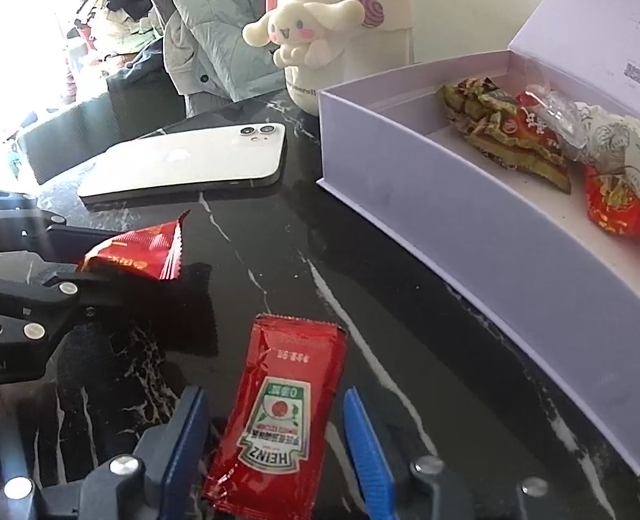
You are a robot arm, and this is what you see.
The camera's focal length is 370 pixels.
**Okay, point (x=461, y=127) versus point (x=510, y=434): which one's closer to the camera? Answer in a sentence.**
Point (x=510, y=434) is nearer the lens.

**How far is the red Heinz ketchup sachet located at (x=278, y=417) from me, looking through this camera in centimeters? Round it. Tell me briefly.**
Approximately 12 centimetres.

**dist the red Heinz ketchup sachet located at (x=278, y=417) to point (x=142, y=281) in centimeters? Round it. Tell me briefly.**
About 8 centimetres.

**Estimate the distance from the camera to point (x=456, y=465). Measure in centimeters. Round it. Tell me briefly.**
Maybe 11 centimetres.

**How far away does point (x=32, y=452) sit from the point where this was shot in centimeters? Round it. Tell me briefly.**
11 centimetres.

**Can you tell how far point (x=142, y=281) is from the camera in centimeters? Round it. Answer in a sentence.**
It's about 14 centimetres away.

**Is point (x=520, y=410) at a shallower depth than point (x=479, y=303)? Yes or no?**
Yes.

